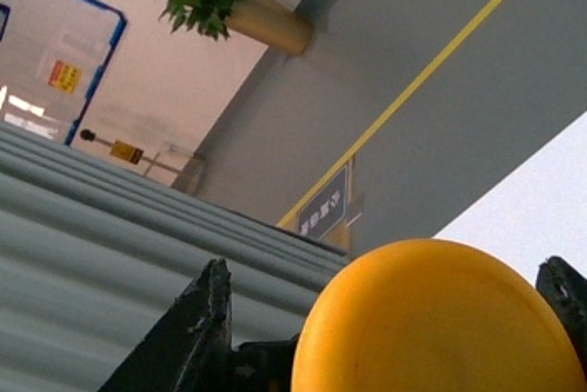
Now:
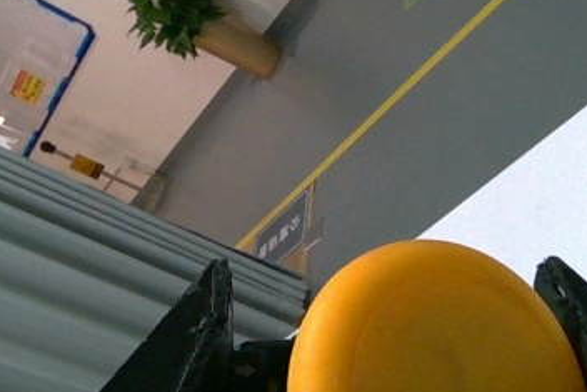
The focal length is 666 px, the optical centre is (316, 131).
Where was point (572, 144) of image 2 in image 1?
out of view
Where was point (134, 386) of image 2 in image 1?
on the gripper
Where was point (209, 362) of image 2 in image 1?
on the gripper
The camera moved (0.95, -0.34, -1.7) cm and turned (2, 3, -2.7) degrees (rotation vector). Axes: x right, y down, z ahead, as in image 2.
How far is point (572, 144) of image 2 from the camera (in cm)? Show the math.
Match in image 1: out of view, so can't triangulate
Depth: about 52.0 cm
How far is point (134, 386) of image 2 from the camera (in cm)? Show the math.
Match in image 1: it moves with the camera, so can't triangulate
Depth: about 7.1 cm
